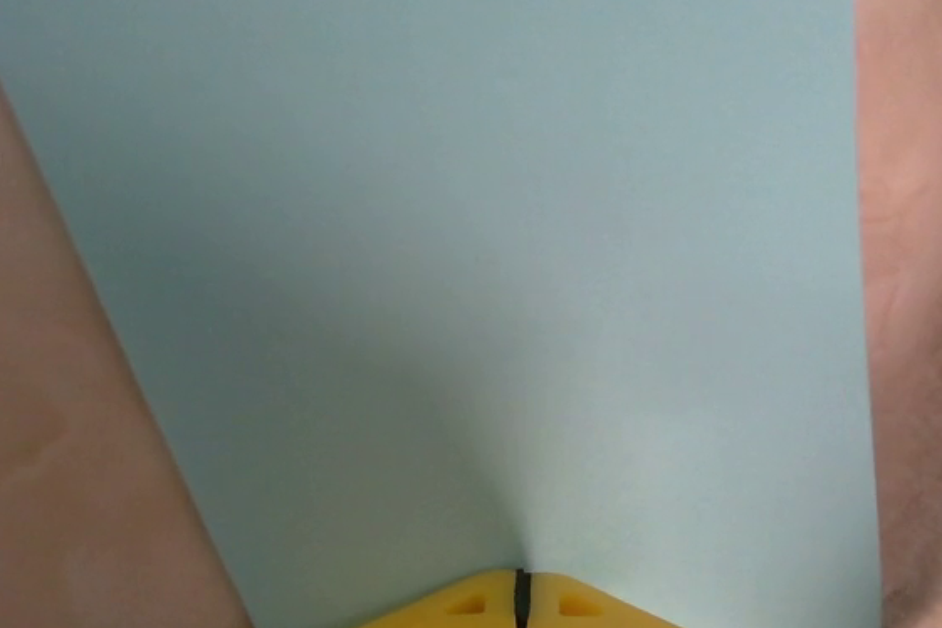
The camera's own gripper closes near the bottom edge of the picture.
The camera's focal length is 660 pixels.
<question>Tool frame: the paper at (469, 251)'s up/down offset from the tool axis, in millimeters? Leave out the unit. Positive means up.</question>
<answer>51</answer>
<question>Guess how far the paper at (469, 251) is from the lens. Answer in millimeters. Leave out the unit.</question>
<answer>73</answer>
<question>In the left-right direction, how far is the paper at (469, 251) from the fingers, in millimeters? Leave out the unit. Positive means right.</question>
<answer>-6</answer>
